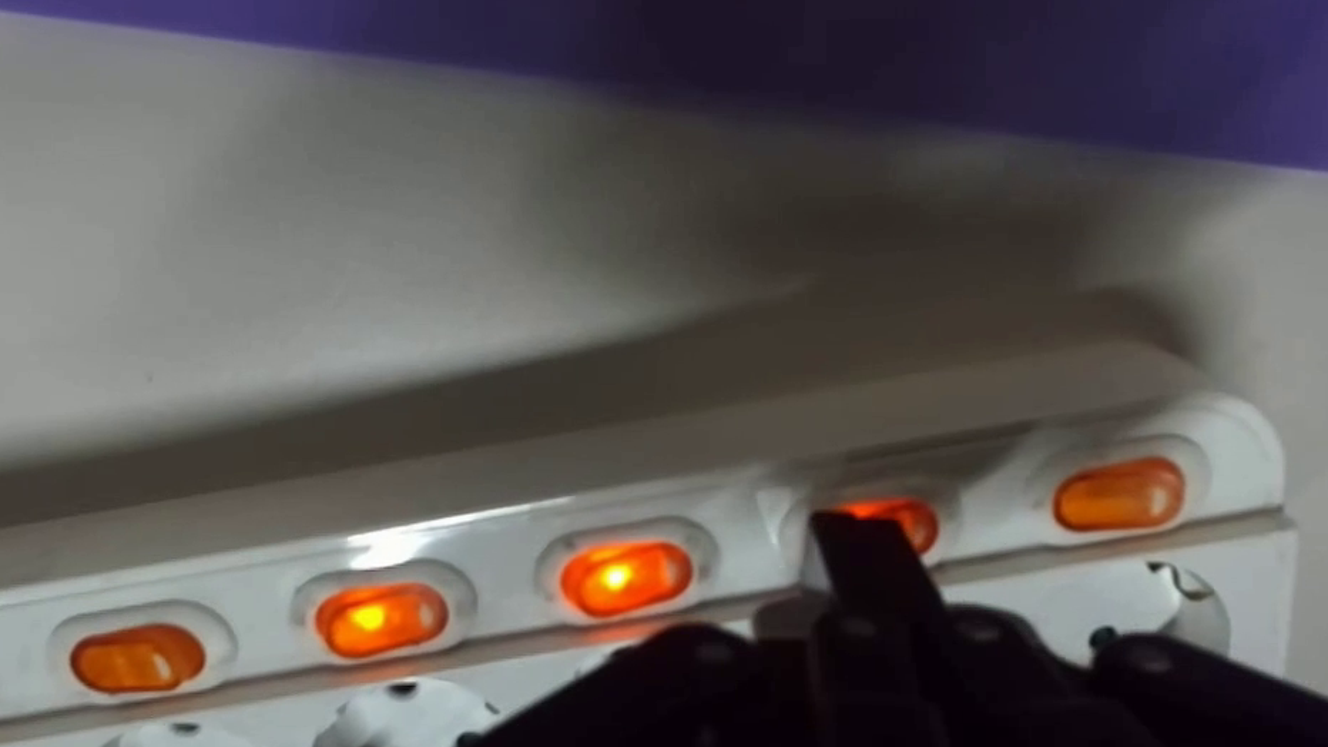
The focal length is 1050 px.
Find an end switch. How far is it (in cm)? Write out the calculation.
Position in the image: (1120, 492)
Edges: (1051, 501), (1186, 490)
Apparent size = √((1186 - 1051)² + (501 - 490)²) = 135 px
True size ≈ 2.3 cm
Depth = focal length × true size / apparent size = 1050 × 2.3 / 135 = 17.9 cm
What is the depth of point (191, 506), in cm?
18.4
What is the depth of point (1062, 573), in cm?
17.3
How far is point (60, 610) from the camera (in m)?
0.166
